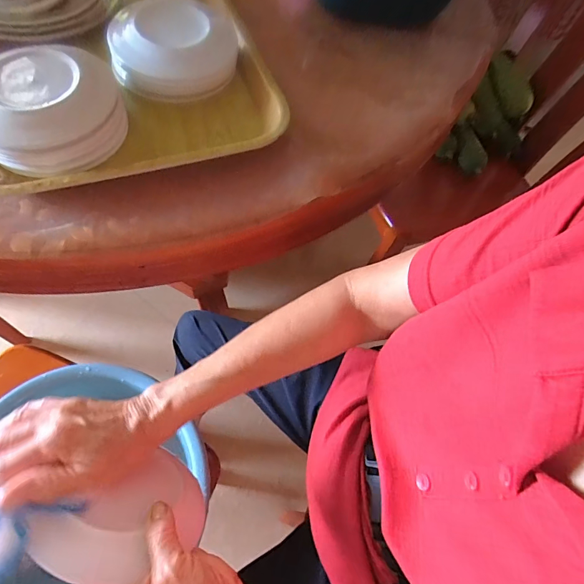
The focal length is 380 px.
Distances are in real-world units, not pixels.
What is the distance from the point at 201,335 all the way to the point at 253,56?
0.419m

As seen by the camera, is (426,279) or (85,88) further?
(85,88)

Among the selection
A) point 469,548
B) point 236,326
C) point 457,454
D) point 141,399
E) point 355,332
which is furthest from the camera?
point 236,326

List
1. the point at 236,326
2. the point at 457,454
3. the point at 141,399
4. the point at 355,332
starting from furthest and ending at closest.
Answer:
the point at 236,326
the point at 355,332
the point at 141,399
the point at 457,454

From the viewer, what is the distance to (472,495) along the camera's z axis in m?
0.263

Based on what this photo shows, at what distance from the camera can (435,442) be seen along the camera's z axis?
0.298 meters

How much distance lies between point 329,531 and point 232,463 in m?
0.636

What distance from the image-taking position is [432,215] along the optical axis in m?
1.120

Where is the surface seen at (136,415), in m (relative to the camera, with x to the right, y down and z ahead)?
(-0.129, 0.103, 0.297)

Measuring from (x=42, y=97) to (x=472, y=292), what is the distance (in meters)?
0.416

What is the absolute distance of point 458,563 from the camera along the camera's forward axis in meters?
0.254

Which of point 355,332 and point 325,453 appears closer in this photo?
point 355,332

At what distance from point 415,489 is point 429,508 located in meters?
0.016

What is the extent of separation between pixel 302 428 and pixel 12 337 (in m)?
0.886

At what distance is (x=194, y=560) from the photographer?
251 millimetres

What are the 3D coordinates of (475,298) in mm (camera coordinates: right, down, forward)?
(122, 5, 271)

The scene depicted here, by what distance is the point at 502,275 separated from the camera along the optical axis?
0.833ft

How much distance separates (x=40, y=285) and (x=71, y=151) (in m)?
0.138

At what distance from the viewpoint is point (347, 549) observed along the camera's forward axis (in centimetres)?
35.3

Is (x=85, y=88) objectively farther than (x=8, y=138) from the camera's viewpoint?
Yes

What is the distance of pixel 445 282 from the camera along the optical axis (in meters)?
0.294

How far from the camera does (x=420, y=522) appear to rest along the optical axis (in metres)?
0.286

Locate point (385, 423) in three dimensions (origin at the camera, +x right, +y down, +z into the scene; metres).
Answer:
(0.078, 0.115, 0.334)
